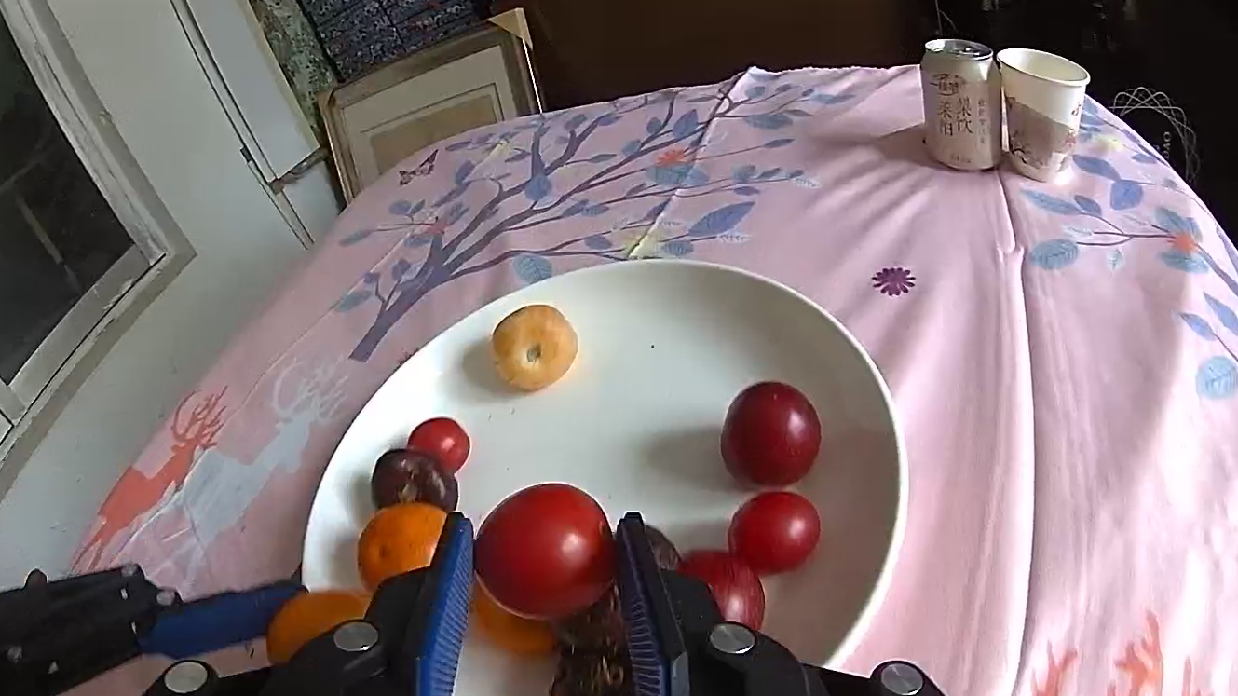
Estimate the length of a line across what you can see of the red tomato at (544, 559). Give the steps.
Real size ~ 2.9 cm
Endpoints: (544, 484), (544, 617)
Size in the image = 617 - 484 = 133 px
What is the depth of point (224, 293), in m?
1.284
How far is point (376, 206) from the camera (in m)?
0.640
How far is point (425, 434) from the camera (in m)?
0.266
